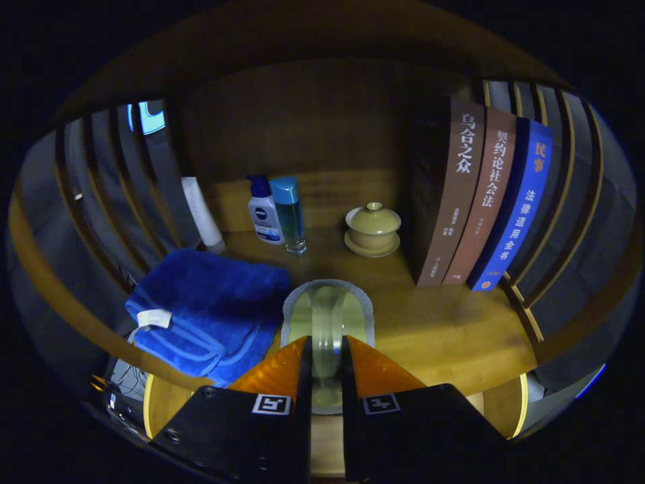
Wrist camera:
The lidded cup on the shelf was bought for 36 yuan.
distance the teal cap at 285,190 and point 470,276
(Unit: cm)
28.6
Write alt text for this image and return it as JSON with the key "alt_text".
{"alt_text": "Fisheye view of a gripper in front of a wooden shelf with a towel, toiletries, a lidded cup and books"}
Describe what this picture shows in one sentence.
A gripper with orange-and-black fingers reaches into a wooden shelf holding a blue towel, toiletries, a lidded cup on a saucer, a clear object on a grey-edged base and three upright books.
What is the depth value of the wooden countertop at 445,329? (Unit: cm)
21.3
Work out how far point 385,406 is from the camera's viewpoint. (Unit: cm)
5.3
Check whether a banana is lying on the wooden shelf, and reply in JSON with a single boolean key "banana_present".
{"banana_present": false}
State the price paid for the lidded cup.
36 yuan
